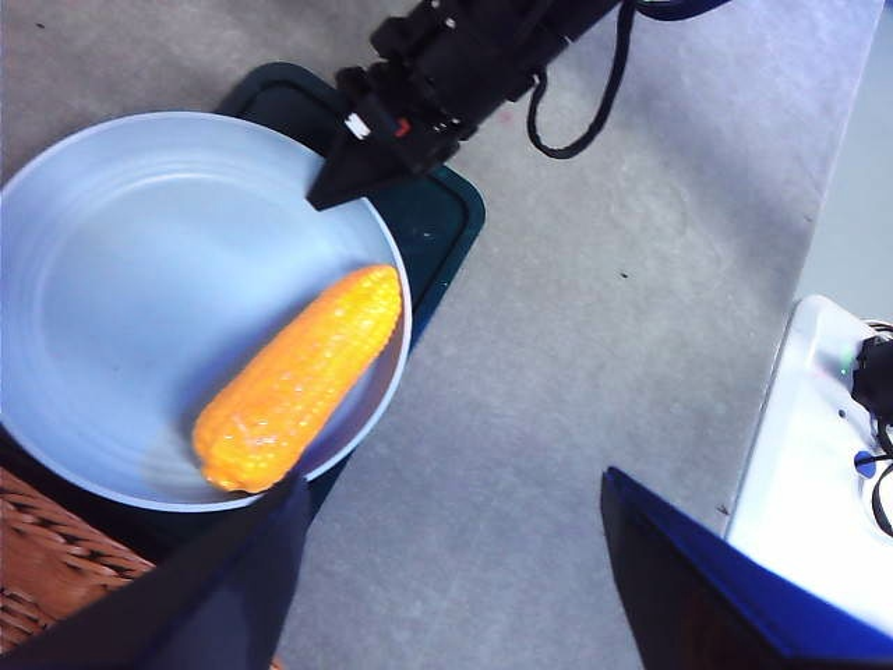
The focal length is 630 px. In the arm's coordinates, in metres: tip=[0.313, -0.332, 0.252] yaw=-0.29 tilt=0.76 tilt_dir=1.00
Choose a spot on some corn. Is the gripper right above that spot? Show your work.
Corn: at (300, 378)
Spot straight below the gripper: (349, 545)
Error right in the picture ≈ -0.032 m
Error up in the picture ≈ 0.072 m
Picture right, in the arm's axes = (cos(yaw), sin(yaw)) = (cos(-0.29), sin(-0.29)) = (0.958, -0.286)
Picture up, in the arm's axes = (-sin(yaw), cos(yaw)) = (0.286, 0.958)
Move = error right · picture right + error up · picture up = -0.032 · (0.958, -0.286) + 0.072 · (0.286, 0.958) = (-0.010, 0.078) m
Goal = tip + move = (0.313, -0.332) + (-0.010, 0.078) = (0.303, -0.254) m
Length of the move = √((-0.010)² + 0.078²) = 0.079 m
Lined up (within 0.02 m)? 0.079 ≥ 0.02, so no
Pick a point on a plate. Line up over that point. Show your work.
Plate: at (126, 264)
Spot straight below the gripper: (349, 545)
Error right in the picture ≈ -0.123 m
Error up in the picture ≈ 0.135 m
Picture right, in the arm's axes = (cos(yaw), sin(yaw)) = (cos(-0.29), sin(-0.29)) = (0.958, -0.286)
Picture up, in the arm's axes = (-sin(yaw), cos(yaw)) = (0.286, 0.958)
Move = error right · picture right + error up · picture up = -0.123 · (0.958, -0.286) + 0.135 · (0.286, 0.958) = (-0.079, 0.165) m
Goal = tip + move = (0.313, -0.332) + (-0.079, 0.165) = (0.234, -0.167) m
Length of the move = √((-0.079)² + 0.165²) = 0.183 m
Lined up already (within 0.02 m)? 0.183 ≥ 0.02, so no
